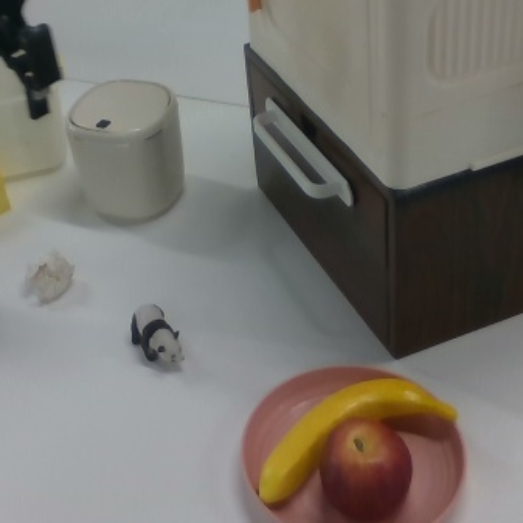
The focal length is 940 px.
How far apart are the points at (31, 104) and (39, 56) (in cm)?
6.3
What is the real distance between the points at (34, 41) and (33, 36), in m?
0.005
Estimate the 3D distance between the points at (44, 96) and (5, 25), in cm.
8.2
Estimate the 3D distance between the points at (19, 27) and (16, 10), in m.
0.016
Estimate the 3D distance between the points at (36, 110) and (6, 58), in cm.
6.2
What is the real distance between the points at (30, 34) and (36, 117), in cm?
10.0
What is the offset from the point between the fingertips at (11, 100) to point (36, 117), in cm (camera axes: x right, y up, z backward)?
3.1, -1.9, 3.4
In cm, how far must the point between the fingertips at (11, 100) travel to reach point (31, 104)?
5.3
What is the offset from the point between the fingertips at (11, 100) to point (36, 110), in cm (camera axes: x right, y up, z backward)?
3.2, -1.3, 4.2
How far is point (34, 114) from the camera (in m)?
0.939
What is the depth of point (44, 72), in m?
0.909
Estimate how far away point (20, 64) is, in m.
0.911
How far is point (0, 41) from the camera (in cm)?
90.7
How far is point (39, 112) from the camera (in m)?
0.933
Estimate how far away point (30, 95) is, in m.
0.926
